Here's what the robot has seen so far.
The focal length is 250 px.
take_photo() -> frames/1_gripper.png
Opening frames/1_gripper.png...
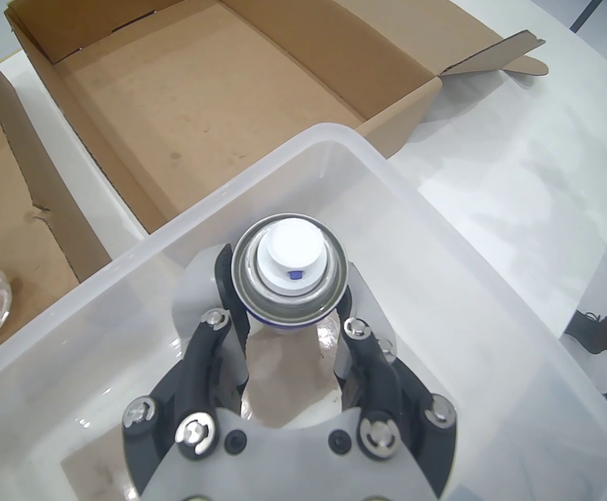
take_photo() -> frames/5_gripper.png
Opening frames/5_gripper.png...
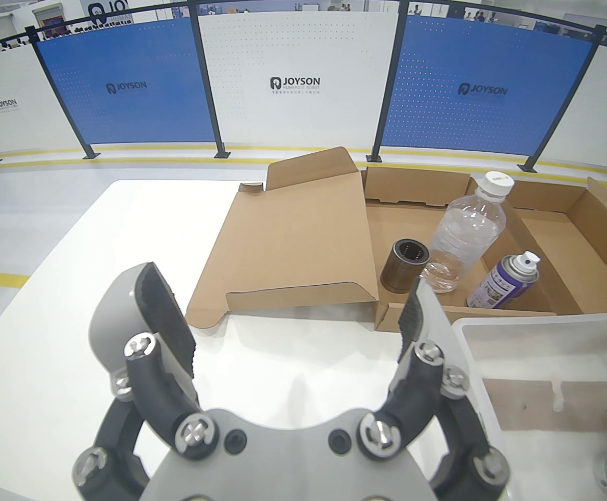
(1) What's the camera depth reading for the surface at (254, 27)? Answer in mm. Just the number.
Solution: 1829
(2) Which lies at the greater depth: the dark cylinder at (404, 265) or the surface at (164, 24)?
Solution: surface at (164, 24)
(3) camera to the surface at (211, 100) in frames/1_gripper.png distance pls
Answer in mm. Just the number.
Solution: 234
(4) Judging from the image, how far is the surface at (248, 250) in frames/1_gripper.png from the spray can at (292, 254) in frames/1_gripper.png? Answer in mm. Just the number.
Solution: 22
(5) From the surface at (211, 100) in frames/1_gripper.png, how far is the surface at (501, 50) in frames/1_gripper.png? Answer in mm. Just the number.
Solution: 248
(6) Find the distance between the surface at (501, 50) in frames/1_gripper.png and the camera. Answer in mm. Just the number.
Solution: 196
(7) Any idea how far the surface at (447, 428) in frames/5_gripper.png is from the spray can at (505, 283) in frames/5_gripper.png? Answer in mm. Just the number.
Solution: 307
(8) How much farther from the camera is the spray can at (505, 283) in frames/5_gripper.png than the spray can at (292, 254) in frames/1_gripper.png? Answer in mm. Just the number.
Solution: 220
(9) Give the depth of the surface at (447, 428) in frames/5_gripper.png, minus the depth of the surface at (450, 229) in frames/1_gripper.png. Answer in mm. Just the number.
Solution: -28
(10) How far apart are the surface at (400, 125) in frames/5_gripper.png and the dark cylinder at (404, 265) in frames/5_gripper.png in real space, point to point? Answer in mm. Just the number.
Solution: 2349
